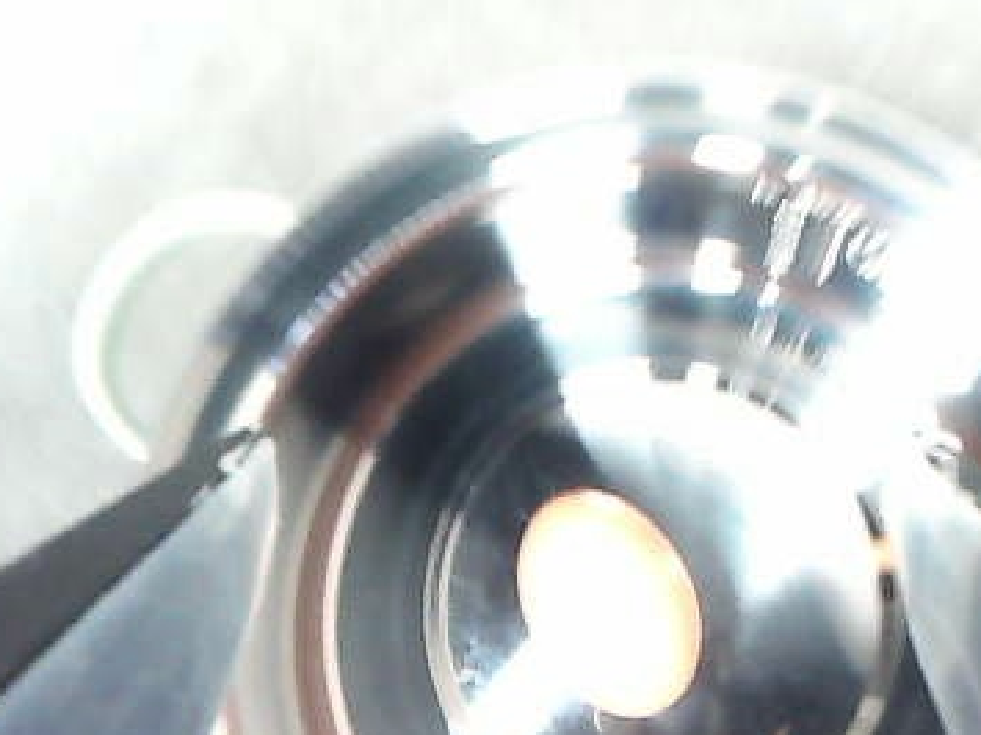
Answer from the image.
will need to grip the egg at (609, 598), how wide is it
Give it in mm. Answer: About 49 mm.
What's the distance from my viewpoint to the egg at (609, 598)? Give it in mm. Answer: About 362 mm.
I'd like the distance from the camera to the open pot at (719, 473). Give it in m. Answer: About 0.369 m.
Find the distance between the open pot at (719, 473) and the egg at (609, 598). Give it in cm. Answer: About 4.8 cm.
